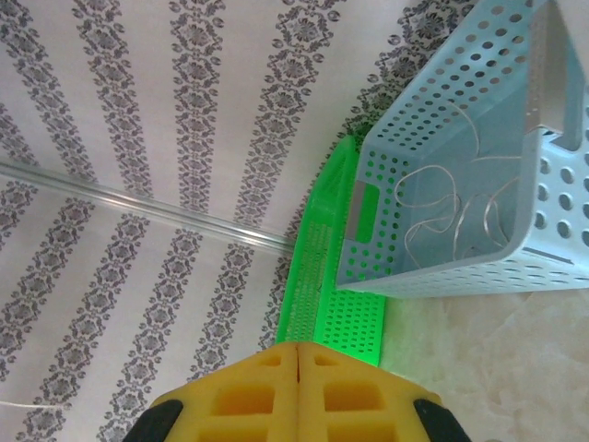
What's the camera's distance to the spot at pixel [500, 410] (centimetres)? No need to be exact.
25 centimetres

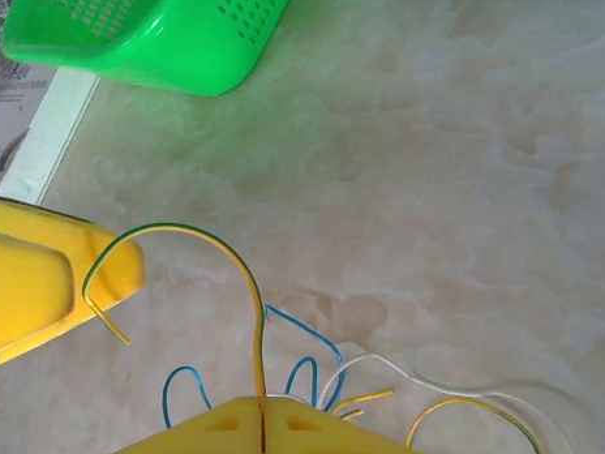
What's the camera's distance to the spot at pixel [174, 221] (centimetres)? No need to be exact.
34 centimetres

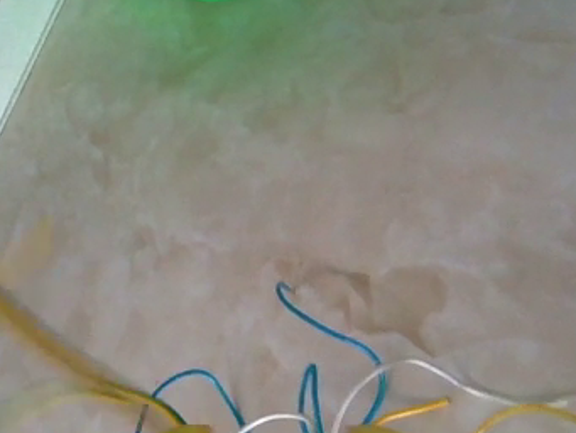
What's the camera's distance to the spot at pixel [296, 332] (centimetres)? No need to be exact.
25 centimetres

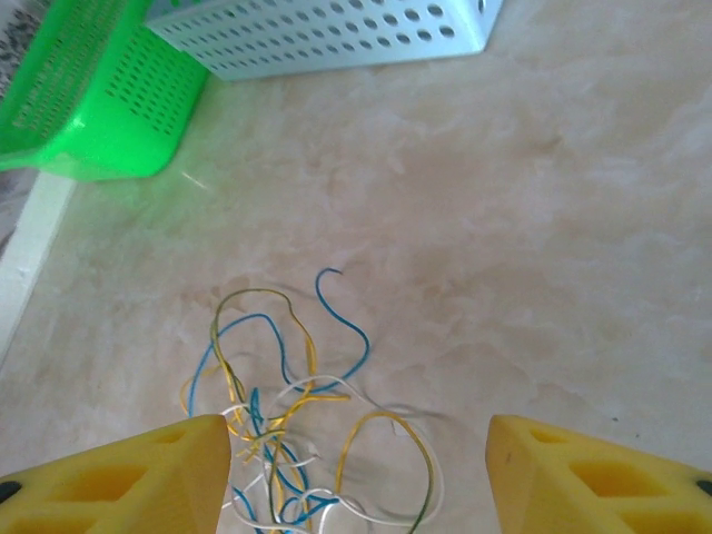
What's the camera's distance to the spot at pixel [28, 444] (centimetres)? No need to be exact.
39 centimetres

